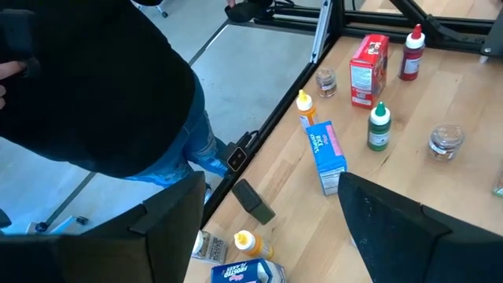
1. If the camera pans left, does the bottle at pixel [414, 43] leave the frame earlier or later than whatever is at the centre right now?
earlier
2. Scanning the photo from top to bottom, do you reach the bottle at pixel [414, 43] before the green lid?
yes
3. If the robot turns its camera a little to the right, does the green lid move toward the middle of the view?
yes
